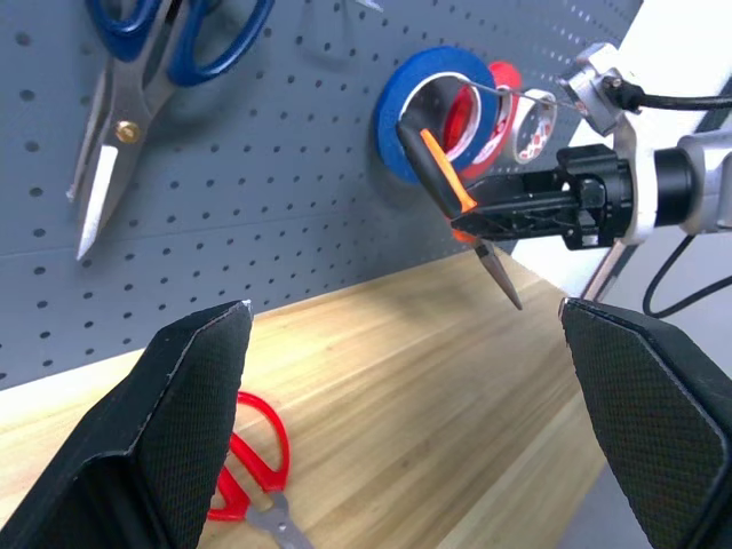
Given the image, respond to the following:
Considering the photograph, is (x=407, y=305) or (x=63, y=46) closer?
(x=63, y=46)

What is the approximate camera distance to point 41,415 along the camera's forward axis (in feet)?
0.896

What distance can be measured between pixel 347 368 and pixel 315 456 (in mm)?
94

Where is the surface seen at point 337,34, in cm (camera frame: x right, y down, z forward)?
(-1.4, -16.2, 30.2)

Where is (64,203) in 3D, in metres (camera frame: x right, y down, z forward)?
(-0.160, -0.039, 0.244)

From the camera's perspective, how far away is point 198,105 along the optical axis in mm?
263

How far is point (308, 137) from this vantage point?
335 mm

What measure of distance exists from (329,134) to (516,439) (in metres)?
0.298

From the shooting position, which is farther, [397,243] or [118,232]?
[397,243]

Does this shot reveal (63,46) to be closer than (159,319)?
Yes

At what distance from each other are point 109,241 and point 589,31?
1.934 feet

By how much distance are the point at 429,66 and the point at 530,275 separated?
1.346 ft

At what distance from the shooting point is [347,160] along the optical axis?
0.379 m

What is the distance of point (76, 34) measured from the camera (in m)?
0.206

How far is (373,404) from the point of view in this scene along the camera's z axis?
36.3 centimetres

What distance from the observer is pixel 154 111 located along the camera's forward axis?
0.709ft

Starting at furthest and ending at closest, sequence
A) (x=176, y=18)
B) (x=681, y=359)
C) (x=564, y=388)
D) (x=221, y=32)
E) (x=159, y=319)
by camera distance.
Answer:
(x=564, y=388) → (x=159, y=319) → (x=221, y=32) → (x=176, y=18) → (x=681, y=359)

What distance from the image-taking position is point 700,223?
268mm

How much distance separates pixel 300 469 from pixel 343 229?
8.66 inches

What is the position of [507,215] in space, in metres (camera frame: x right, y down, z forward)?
(0.091, -0.035, 0.273)

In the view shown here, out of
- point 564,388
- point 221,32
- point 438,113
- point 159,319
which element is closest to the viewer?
point 221,32

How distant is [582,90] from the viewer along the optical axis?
26.0 cm

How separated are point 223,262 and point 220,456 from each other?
0.923 feet
